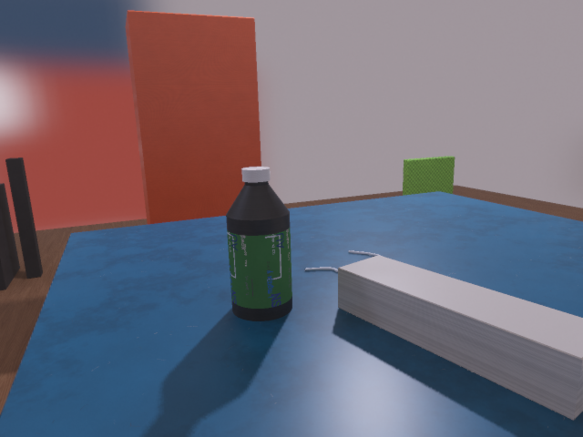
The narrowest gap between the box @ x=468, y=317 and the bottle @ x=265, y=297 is 5.2 centimeters.
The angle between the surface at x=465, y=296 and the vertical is 90 deg.
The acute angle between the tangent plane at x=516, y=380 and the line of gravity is 0 deg.
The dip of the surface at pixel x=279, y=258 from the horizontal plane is 90 deg.
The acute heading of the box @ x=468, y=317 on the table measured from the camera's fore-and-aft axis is 37 deg.
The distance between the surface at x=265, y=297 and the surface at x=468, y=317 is 20.3 centimeters.
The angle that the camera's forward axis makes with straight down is 77 deg.
